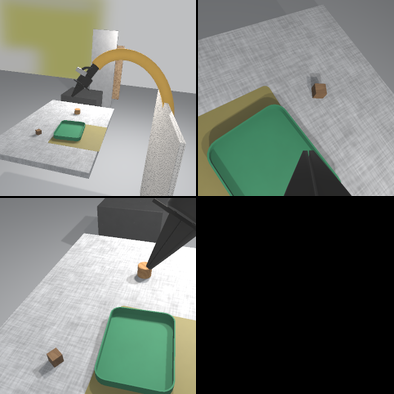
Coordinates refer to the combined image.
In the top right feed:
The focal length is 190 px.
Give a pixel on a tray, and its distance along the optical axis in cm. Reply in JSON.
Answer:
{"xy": [260, 161], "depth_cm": 32.5}

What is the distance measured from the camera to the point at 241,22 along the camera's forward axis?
1360 mm

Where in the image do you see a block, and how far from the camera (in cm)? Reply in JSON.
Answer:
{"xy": [318, 90], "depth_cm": 38.3}

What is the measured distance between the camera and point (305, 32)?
46.9 centimetres

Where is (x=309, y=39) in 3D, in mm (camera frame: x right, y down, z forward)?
(34, -148, 464)

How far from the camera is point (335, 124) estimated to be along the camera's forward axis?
1.278 feet

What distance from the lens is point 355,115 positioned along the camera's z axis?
0.41 meters

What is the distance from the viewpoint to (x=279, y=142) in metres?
0.34

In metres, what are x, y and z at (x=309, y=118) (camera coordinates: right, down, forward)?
(0.028, 0.041, 0.381)

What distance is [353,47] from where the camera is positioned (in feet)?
1.60

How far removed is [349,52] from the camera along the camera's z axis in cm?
47.8

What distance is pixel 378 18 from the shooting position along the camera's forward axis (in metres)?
1.76
